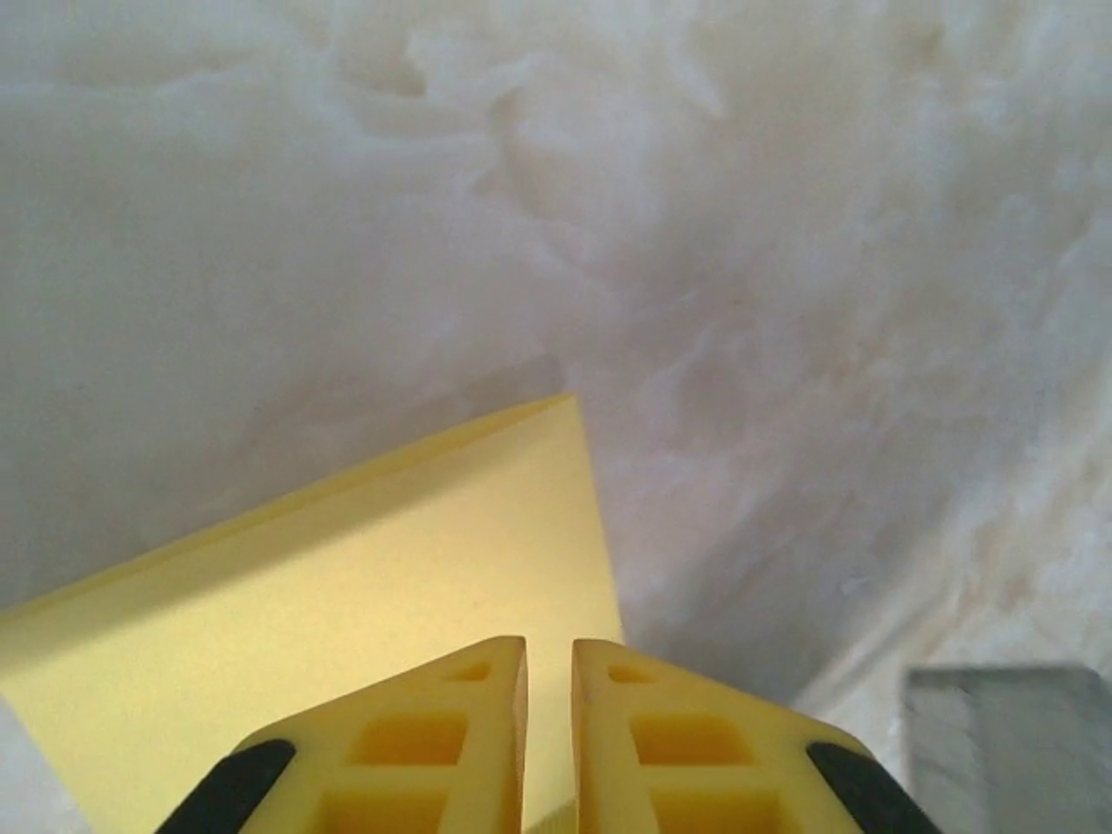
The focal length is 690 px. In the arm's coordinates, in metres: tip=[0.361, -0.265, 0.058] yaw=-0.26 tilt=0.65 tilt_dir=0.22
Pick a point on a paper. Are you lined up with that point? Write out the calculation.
Paper: pixel (461, 539)
Spot straight below the gripper: (424, 574)
Error right in the image ~ 0.008 m
Error up in the image ~ 0.005 m
Image right, in the arm's axes = (cos(yaw), sin(yaw)) = (cos(-0.26), sin(-0.26)) = (0.966, -0.257)
Image up, in the arm's axes = (-sin(yaw), cos(yaw)) = (0.257, 0.966)
Move = error right * image right + error up * image up = 0.008 * (0.966, -0.257) + 0.005 * (0.257, 0.966) = (0.009, 0.003) m
Target = tip + move = (0.361, -0.265) + (0.009, 0.003) = (0.370, -0.262) m
Distance to move = sqrt(0.009**2 + 0.003**2) = 0.009 m
Lined up (within 0.02 m)? 0.009 < 0.02, so yes
